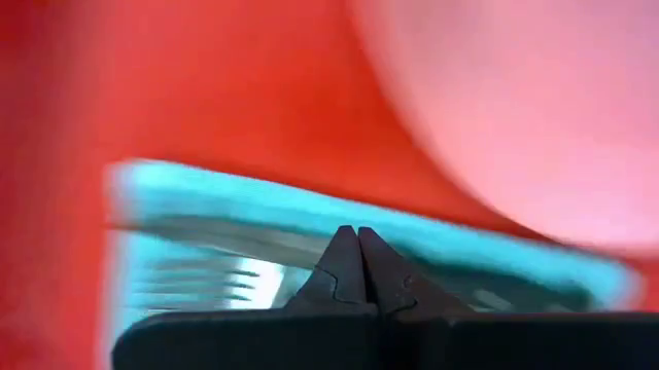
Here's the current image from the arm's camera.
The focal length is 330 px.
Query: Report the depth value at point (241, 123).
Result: 5.0 inches
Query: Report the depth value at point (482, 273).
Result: 6.0 inches
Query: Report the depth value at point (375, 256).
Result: 3.3 inches
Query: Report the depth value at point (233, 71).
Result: 4.7 inches
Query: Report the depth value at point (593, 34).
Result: 4.7 inches
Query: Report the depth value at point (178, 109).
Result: 4.8 inches
